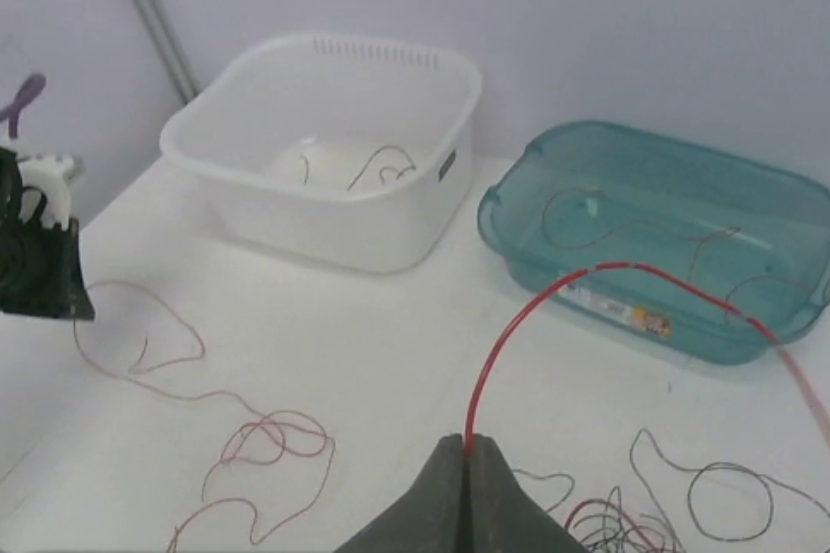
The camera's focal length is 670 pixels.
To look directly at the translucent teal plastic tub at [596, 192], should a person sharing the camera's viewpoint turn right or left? right
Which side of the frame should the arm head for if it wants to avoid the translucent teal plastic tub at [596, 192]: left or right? left
